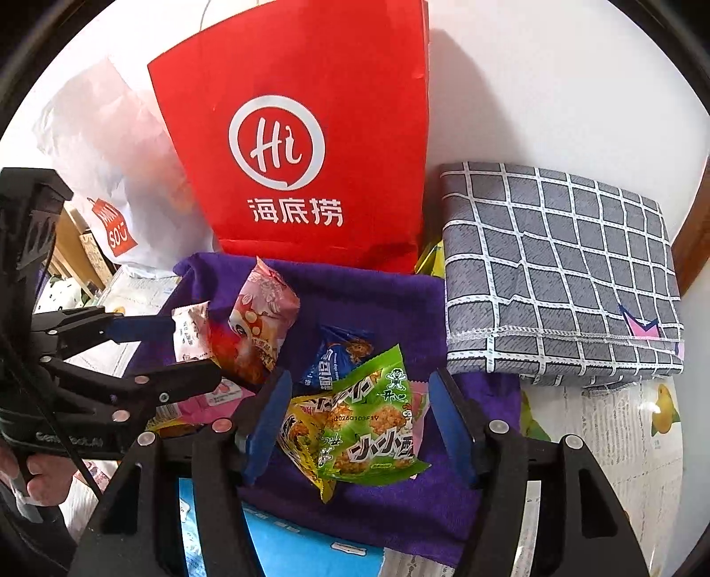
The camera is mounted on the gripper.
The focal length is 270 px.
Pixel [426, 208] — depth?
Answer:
around 283 millimeters
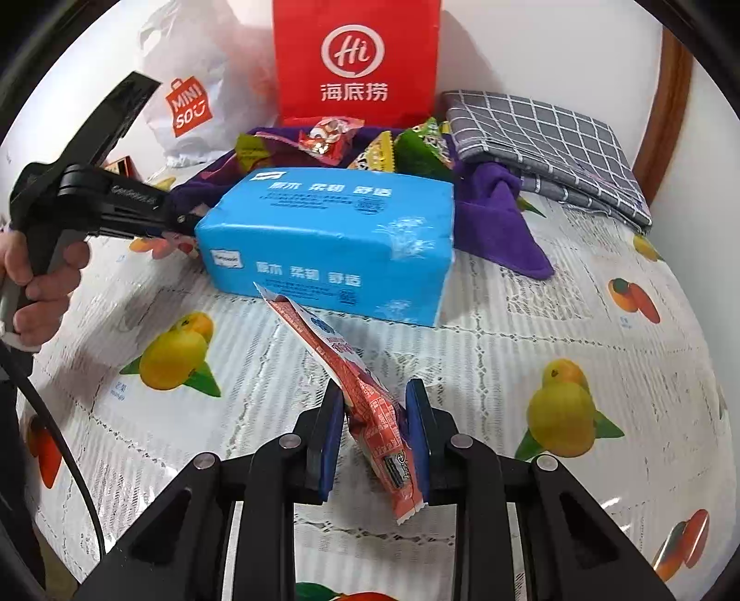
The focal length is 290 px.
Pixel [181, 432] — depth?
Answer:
around 121 millimeters
